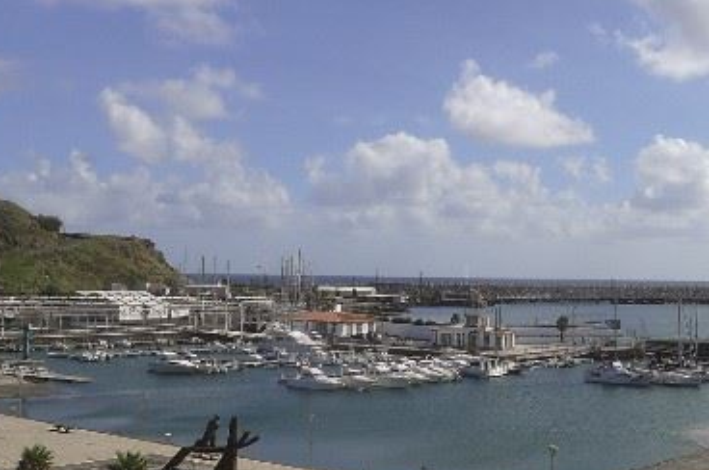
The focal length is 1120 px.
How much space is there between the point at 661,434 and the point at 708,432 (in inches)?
158

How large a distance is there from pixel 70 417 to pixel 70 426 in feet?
39.4

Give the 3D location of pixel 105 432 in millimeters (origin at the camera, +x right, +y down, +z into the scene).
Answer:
(-13822, 10972, 62596)

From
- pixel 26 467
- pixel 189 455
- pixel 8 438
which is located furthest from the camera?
pixel 8 438

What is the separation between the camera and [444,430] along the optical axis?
234 feet

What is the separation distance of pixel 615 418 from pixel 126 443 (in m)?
38.9

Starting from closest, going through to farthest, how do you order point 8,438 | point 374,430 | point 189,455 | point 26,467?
point 26,467
point 189,455
point 8,438
point 374,430

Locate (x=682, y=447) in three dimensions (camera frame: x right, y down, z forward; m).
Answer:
(19.53, 12.67, 65.78)

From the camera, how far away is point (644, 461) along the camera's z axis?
195 ft

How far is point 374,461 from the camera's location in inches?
2266

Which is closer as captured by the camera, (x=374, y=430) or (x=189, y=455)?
(x=189, y=455)

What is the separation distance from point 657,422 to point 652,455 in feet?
53.2

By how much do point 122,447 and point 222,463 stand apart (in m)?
12.6

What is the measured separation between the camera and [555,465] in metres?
57.0

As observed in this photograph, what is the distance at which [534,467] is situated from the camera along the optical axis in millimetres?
56428

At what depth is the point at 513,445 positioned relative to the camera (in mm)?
64116

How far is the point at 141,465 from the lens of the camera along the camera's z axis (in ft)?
113

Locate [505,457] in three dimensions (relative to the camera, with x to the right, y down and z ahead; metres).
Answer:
(8.11, 11.94, 59.66)

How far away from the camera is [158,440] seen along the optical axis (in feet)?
196

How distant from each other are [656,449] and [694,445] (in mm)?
3943

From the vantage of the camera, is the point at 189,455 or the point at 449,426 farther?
the point at 449,426

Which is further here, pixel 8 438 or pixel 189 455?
pixel 8 438

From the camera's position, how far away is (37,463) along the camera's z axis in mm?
38280
